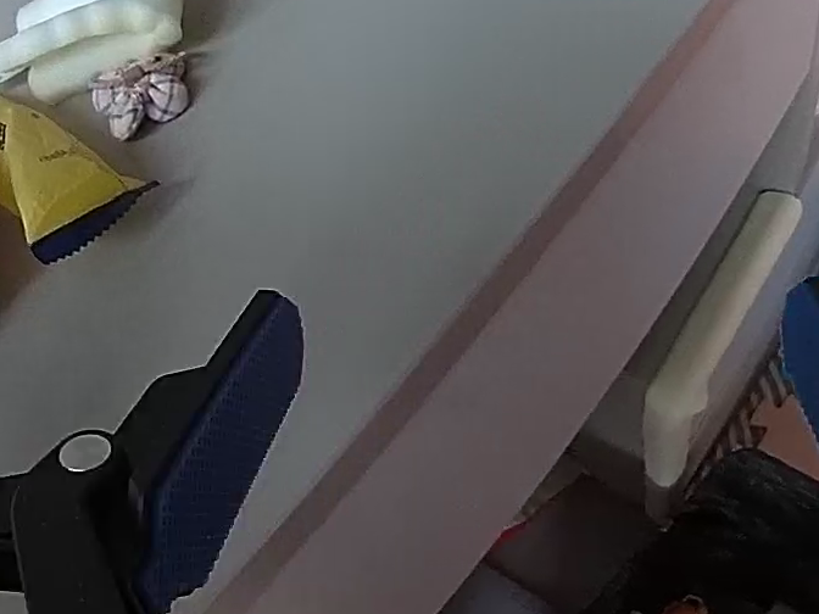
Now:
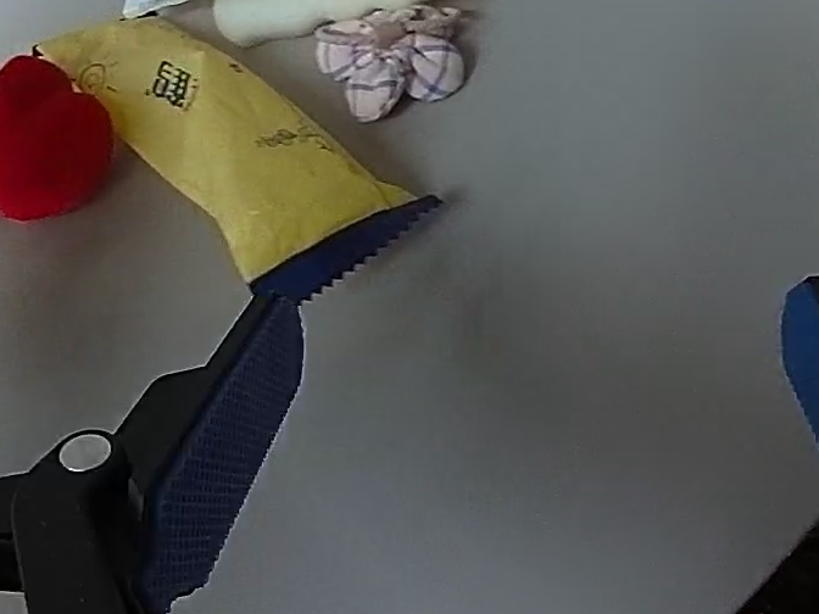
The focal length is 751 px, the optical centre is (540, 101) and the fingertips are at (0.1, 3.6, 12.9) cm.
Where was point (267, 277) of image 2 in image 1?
[41, 243]
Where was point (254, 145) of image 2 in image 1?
[37, 161]
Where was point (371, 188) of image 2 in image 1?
[113, 180]
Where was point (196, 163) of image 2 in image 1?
[9, 183]
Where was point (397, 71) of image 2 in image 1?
[138, 101]
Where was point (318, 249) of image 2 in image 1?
[76, 223]
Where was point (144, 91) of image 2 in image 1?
out of view
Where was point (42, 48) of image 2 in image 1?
out of view
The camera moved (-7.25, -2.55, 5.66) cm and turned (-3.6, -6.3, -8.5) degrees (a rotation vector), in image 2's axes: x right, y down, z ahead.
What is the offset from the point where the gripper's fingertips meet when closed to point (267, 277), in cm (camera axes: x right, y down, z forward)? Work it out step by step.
Same point in image 1: (41, 243)
Lens distortion: large, but it mostly cancels out here
Without the rotation = (41, 243) rotated by (3.6, 6.3, 8.5) degrees = (144, 123)
Parallax in y = 123 - 277 = -154 px
Pixels from centre = 123 - 101 = 22 px
Depth = (focal length * move down - pixels from centre * move ahead) / parallax = (751 * (-2.55) - 22 * 5.66) / (-154) = (-1915.05 - 124.52) / (-154) = -2039.57 / (-154) = 13.2 cm
Right of the camera ≈ -5.1 cm
Down from the camera ≈ 3.3 cm
From the fingertips = (right, down, depth) - fingertips = (-5.1, 3.3, 13.2) - (0.1, 3.6, 12.9) = (-5.2, -0.3, 0.3) cm
If I closed now, would that point be between the fingertips? no
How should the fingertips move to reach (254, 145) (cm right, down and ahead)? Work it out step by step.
Same point in image 1: (37, 161)
Lens distortion: too large to triangulate
Depth by eye ≈ 15.7 cm
Right of the camera ≈ -6.3 cm
Down from the camera ≈ 1.0 cm
From the fingertips = (right, down, depth) - fingertips = (-6.3, 1.0, 15.7) - (0.1, 3.6, 12.9) = (-6.4, -2.6, 2.8) cm
If I closed now, would that point be between the fingertips? no
